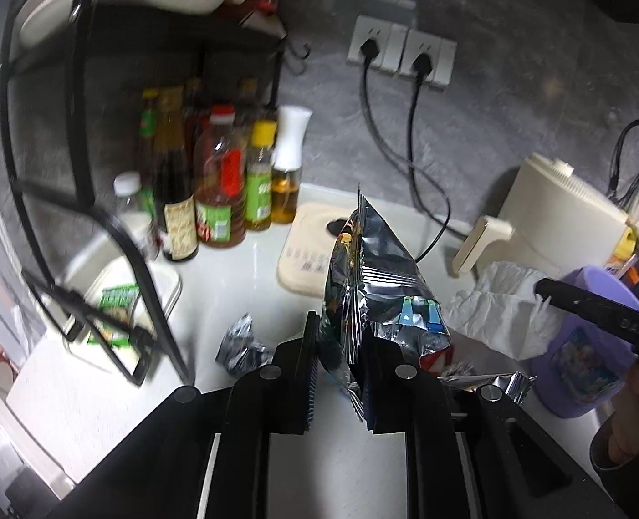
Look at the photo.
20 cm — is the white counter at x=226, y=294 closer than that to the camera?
no
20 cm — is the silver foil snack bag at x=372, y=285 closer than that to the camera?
yes
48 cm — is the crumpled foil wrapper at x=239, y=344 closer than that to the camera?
yes
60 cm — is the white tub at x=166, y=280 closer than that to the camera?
yes
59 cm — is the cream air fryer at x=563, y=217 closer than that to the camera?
yes
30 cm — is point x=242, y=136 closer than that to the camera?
no
